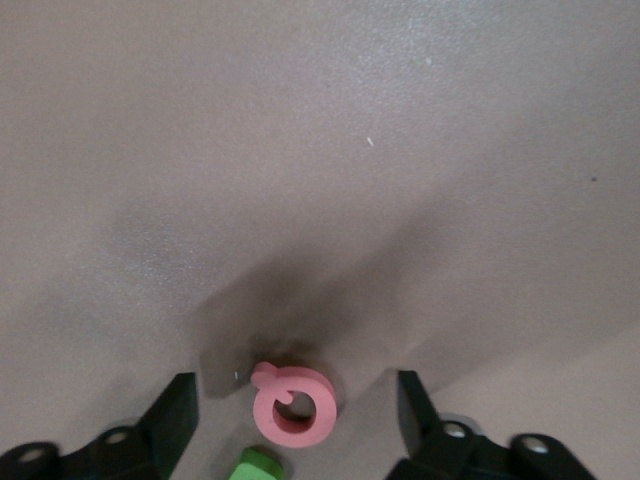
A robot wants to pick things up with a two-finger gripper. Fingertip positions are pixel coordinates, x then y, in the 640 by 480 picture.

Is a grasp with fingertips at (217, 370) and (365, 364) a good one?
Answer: No

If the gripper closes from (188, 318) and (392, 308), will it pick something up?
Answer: No

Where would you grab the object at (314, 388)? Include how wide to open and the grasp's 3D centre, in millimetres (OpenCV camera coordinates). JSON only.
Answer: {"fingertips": [[221, 392], [361, 412]], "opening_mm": 57, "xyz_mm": [-12, 65, 156]}

